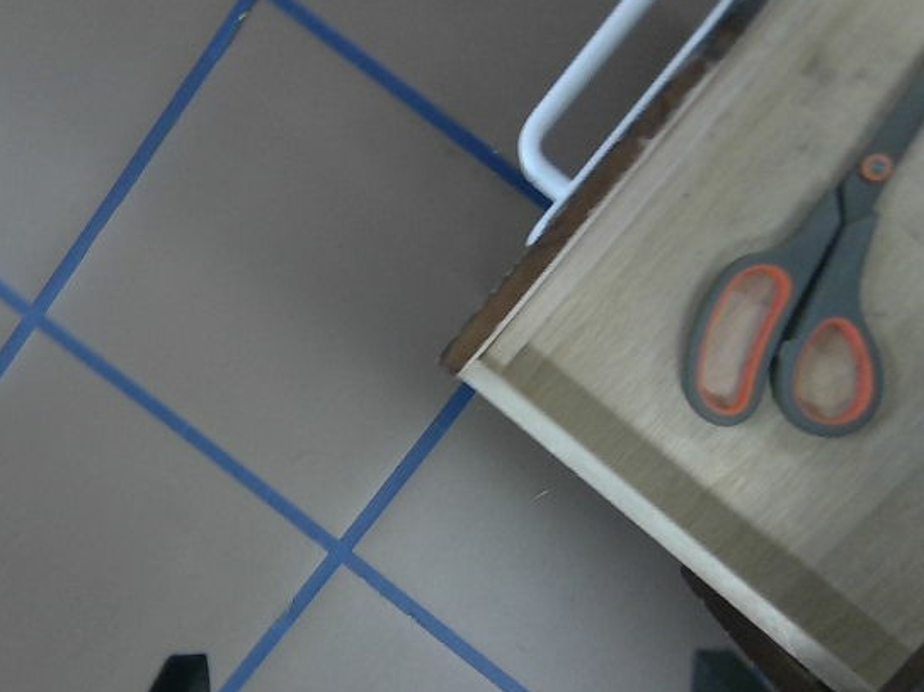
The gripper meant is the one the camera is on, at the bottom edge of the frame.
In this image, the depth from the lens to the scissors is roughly 322mm.
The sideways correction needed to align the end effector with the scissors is 152mm right.
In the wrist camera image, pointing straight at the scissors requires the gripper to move up.
